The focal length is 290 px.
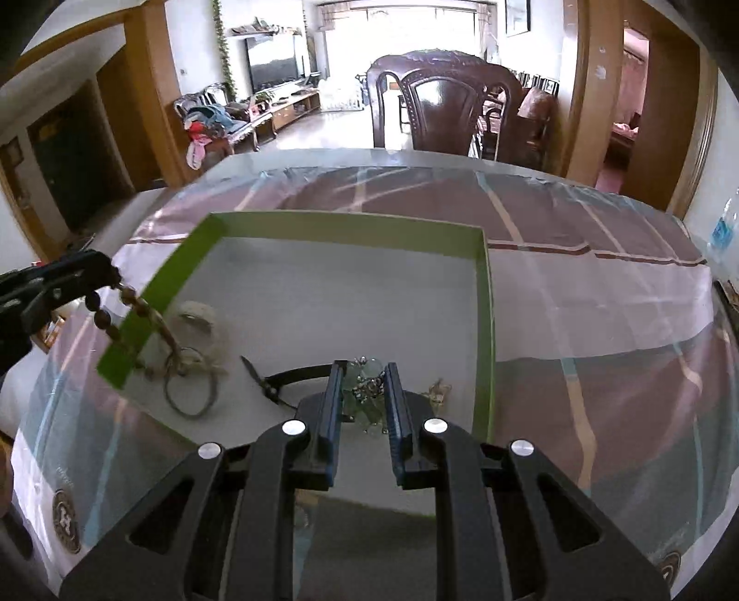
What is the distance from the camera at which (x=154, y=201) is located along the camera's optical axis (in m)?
2.411

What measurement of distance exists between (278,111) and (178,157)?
151.3cm

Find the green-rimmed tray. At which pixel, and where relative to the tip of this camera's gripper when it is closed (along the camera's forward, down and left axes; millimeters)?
[152, 296], offset (78, -40, 195)

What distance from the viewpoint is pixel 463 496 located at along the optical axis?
0.048m

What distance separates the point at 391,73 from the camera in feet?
2.060

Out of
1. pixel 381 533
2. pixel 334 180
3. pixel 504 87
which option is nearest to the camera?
pixel 381 533

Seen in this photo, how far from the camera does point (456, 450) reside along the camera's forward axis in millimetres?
64

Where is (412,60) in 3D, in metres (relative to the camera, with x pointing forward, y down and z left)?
(0.586, -0.681, -0.133)

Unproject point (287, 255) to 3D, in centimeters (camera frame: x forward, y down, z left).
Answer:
(28.5, -4.7, 8.0)

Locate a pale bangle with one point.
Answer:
[198, 319]

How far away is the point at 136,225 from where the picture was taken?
6.936 feet

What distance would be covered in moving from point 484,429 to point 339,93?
5.049m

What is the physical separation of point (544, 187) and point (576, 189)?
9.5 cm

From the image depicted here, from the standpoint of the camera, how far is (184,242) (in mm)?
237

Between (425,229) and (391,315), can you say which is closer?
(425,229)

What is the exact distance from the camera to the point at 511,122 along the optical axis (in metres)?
0.613

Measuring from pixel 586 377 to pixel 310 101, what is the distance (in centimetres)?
498.6

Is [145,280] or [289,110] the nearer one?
[145,280]

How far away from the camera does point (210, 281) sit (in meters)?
0.279
